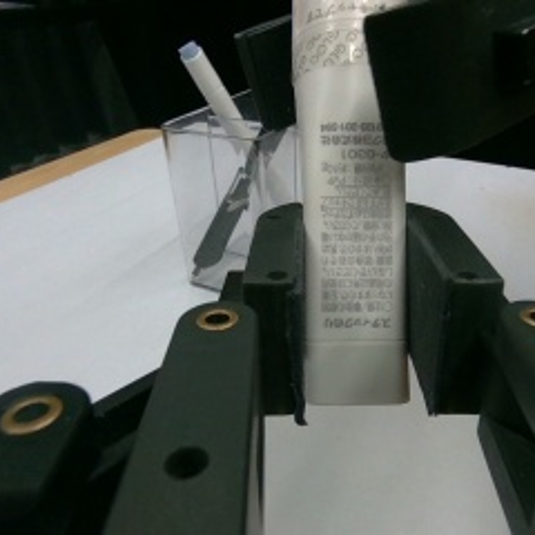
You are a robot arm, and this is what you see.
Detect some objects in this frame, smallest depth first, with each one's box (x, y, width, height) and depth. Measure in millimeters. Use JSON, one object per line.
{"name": "clear plastic container", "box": [163, 94, 138, 196], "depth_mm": 258}
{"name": "white marker pen", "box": [178, 40, 78, 100], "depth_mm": 266}

